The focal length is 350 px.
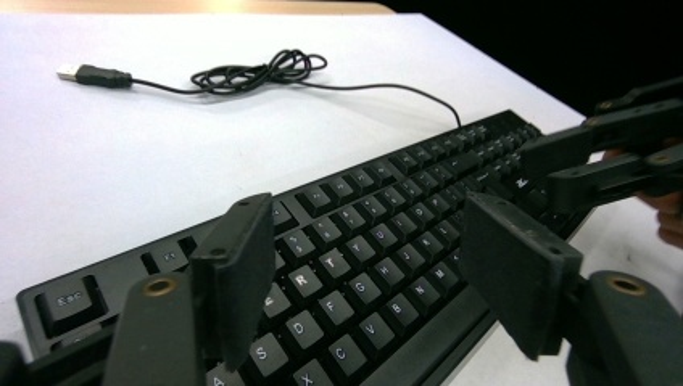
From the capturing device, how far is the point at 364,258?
18.8 cm

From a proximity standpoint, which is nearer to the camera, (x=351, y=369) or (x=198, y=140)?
(x=351, y=369)

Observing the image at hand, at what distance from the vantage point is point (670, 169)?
165 mm

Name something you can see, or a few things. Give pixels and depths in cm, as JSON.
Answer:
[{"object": "free USB plug", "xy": [89, 76], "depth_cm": 24.9}]

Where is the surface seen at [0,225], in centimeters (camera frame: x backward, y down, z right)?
(-16.7, 1.6, -16.4)

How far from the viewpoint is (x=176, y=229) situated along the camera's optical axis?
19.3 cm

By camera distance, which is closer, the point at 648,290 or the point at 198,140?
the point at 648,290

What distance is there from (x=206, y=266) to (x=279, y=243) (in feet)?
0.38

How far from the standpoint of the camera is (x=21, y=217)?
0.565ft

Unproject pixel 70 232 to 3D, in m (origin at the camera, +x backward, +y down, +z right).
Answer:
(-0.174, 0.020, -0.136)

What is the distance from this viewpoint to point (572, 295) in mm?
69

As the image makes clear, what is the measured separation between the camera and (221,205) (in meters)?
0.21

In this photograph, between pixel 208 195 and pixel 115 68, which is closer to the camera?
pixel 208 195

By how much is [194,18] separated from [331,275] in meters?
0.34

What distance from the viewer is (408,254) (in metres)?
0.20

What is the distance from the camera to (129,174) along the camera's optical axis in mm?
209

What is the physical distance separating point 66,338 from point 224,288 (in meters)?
0.10

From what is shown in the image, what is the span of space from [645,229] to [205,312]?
416 mm
